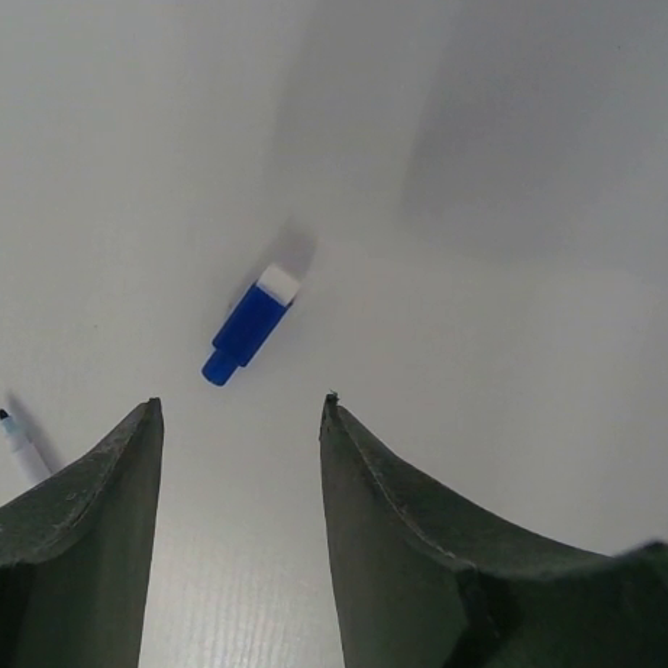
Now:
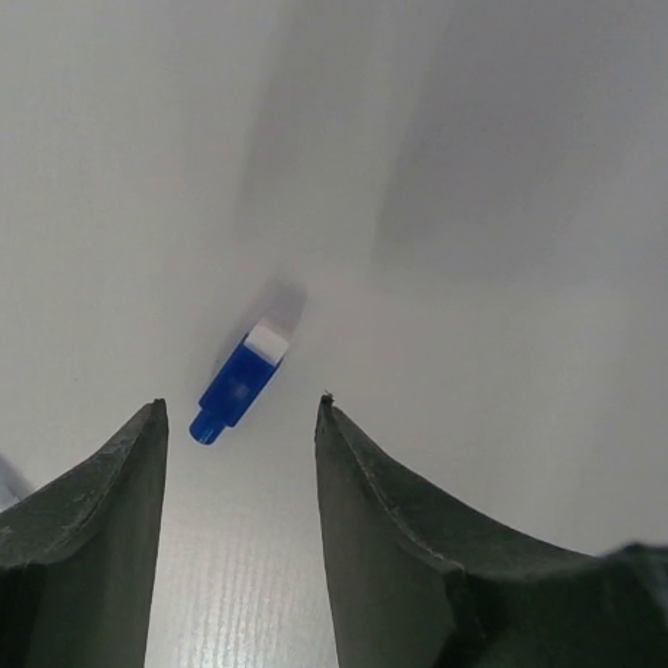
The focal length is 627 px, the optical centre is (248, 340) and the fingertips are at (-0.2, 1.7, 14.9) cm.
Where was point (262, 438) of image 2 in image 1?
[274, 379]
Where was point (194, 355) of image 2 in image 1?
[208, 298]
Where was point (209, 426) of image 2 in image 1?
[222, 367]
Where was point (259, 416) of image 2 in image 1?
[270, 356]
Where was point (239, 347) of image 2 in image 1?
[251, 289]
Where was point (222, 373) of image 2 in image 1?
[234, 315]
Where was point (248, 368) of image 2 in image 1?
[259, 311]
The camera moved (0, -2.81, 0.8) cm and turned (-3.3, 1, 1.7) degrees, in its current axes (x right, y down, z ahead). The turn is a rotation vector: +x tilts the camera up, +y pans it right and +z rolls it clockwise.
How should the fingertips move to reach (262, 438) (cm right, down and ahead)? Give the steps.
Match in image 1: (274, 379)
Lens distortion: small
With the camera's turn undone = (274, 379) rotated by (3.3, -1, -1.7) degrees = (264, 342)
Shift in y = 342 - 438 = -96 px
Pixels from centre = 342 - 340 = 2 px
Depth = (focal length × move down - pixels from centre × move ahead) / shift = (627 × (-2.81) - 2 × 0.8) / (-96) = (-1761.87 - 1.6) / (-96) = -1763.47 / (-96) = 18.4 cm
Right of the camera = (x - centre x) × depth / focal length = (262 - 248) × 18.4 / 627 = 0.4 cm
Down from the camera = (y - centre y) × depth / focal length = (438 - 340) × 18.4 / 627 = 2.9 cm
From the fingertips = (right, down, depth) - fingertips = (0.4, 2.9, 18.4) - (-0.2, 1.7, 14.9) = (0.6, 1.2, 3.5) cm
Is that point where the fingertips would close? no
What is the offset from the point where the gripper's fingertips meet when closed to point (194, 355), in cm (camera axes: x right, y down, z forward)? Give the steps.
Match in image 1: (208, 298)
Lens distortion: small
With the camera's turn undone = (208, 298) rotated by (3.3, -1, -1.7) degrees = (195, 263)
Shift in y = 263 - 355 = -92 px
Pixels from centre = 263 - 340 = -77 px
Depth = (focal length × move down - pixels from centre × move ahead) / shift = (627 × (-2.81) - (-77) × 0.8) / (-92) = (-1761.87 - (-61.6)) / (-92) = -1700.27 / (-92) = 18.5 cm
Right of the camera = (x - centre x) × depth / focal length = (194 - 248) × 18.5 / 627 = -1.6 cm
Down from the camera = (y - centre y) × depth / focal length = (355 - 340) × 18.5 / 627 = 0.4 cm
From the fingertips = (right, down, depth) - fingertips = (-1.6, 0.4, 18.5) - (-0.2, 1.7, 14.9) = (-1.4, -1.3, 3.6) cm
Is that point where the fingertips would close? no
